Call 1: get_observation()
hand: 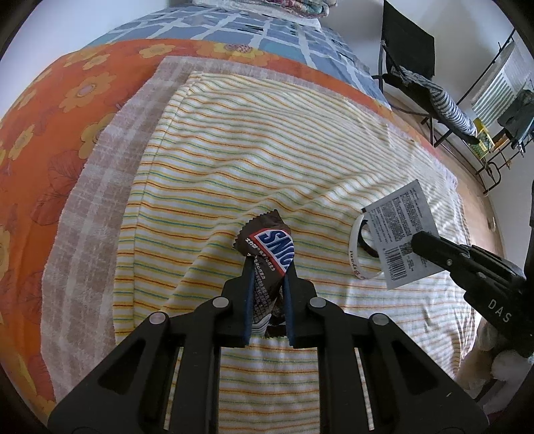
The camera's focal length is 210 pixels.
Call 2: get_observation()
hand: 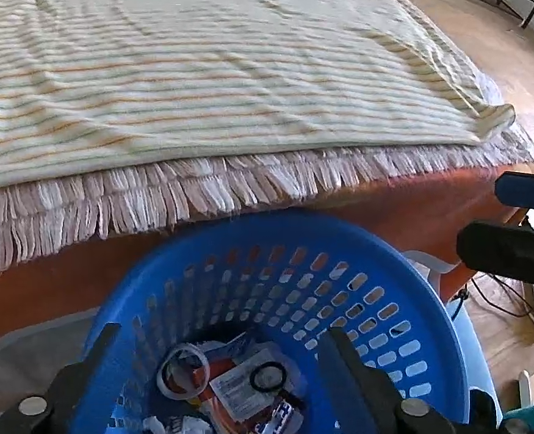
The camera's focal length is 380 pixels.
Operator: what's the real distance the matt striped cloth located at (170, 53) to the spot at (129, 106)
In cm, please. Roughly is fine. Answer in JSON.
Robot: {"answer_cm": 6}
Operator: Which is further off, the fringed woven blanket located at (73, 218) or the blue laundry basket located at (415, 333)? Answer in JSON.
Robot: {"answer": "blue laundry basket"}
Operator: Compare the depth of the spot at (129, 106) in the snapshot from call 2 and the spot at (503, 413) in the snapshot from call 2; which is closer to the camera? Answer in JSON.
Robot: {"answer": "spot at (129, 106) in the snapshot from call 2"}
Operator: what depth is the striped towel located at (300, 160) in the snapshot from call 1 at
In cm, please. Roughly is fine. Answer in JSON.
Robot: {"answer_cm": 19}
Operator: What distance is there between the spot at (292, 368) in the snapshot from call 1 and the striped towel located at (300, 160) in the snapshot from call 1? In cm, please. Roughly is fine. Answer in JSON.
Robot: {"answer_cm": 18}
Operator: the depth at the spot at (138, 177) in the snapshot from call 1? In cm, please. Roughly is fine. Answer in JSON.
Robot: {"answer_cm": 14}
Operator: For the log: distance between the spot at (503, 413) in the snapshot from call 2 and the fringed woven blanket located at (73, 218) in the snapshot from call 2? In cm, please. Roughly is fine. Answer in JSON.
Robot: {"answer_cm": 71}
